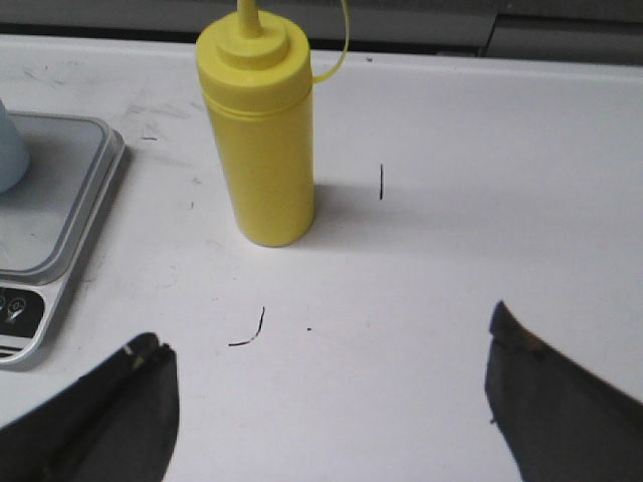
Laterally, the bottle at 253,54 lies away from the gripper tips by 0.04 m left.
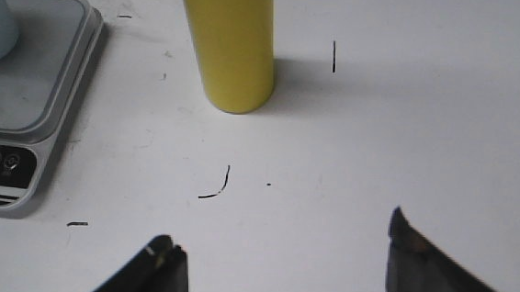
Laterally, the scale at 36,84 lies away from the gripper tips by 0.19 m left.
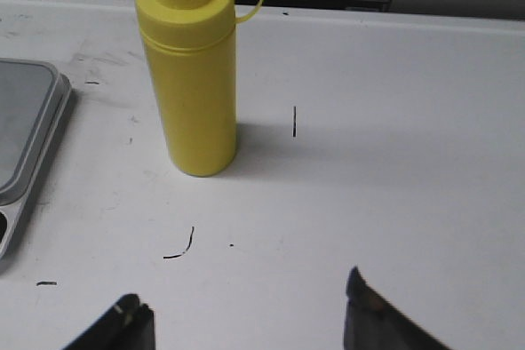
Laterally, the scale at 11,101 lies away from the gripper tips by 0.20 m left.
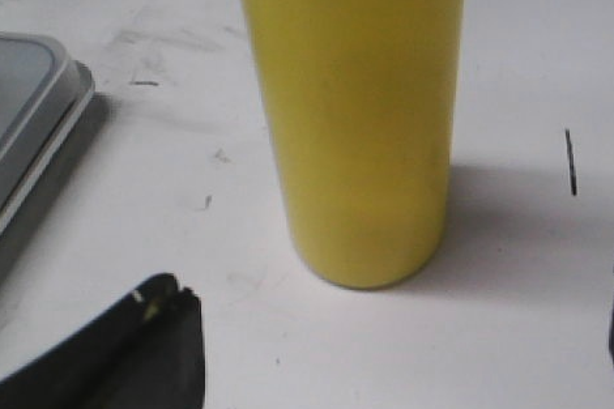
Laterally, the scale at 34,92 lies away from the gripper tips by 0.15 m left.
